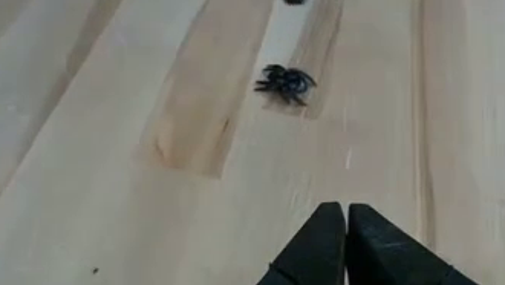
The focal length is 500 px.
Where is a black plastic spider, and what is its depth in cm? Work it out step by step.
Position in the image: (285, 81)
Endpoints: (263, 74), (304, 91)
Span in pixels = √((304 - 263)² + (91 - 74)²) = 44 px
True span ≈ 2.5 cm
Depth = focal length × true span / span in pixels = 500 × 2.5 / 44 = 28.4 cm
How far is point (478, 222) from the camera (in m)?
0.241
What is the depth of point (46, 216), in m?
0.206
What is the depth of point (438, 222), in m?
0.238
